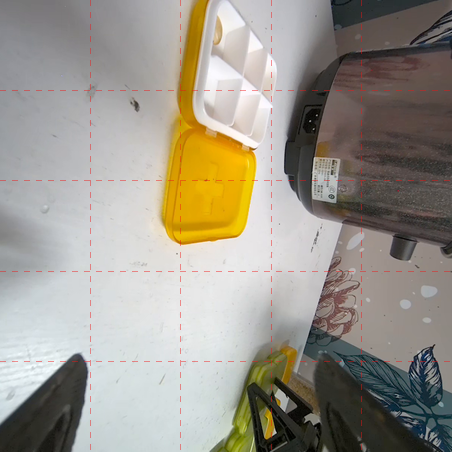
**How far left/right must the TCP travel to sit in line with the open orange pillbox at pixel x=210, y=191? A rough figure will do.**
The left/right displacement of the open orange pillbox at pixel x=210, y=191 relative to the tool tip is 9 millimeters to the right.

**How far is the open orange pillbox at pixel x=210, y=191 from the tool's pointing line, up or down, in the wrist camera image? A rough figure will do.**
Seen from the wrist camera, the open orange pillbox at pixel x=210, y=191 sits off the gripper axis vertically, at 18 millimeters up.

